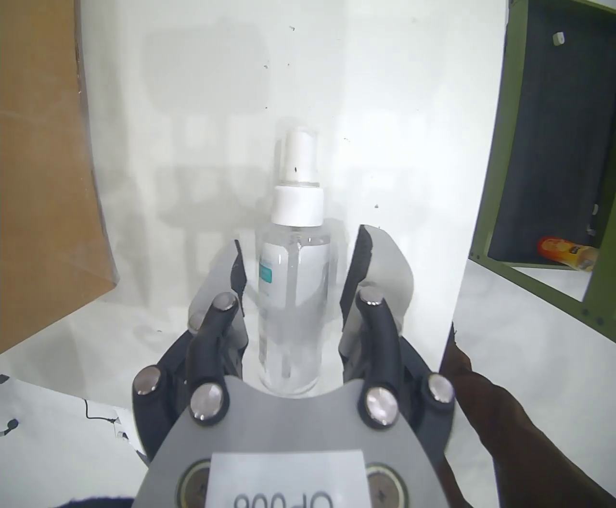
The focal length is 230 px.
- The surface at x=247, y=395 is less than 4 cm from camera, true?
= Nope.
- The surface at x=538, y=183 is less than 87 cm from camera, true?
= Yep.
- The surface at x=532, y=324 is less than 200 cm from camera, true?
= Yep.
- The surface at x=295, y=46 is less than 6 cm from camera, true?
= Nope.
- The surface at x=212, y=75 is less than 30 cm from camera, true?
= Yep.
- The surface at x=101, y=353 is less than 14 cm from camera, true?
= Nope.
- the camera and the surface at x=189, y=53 less than 30 cm apart?
= Yep.
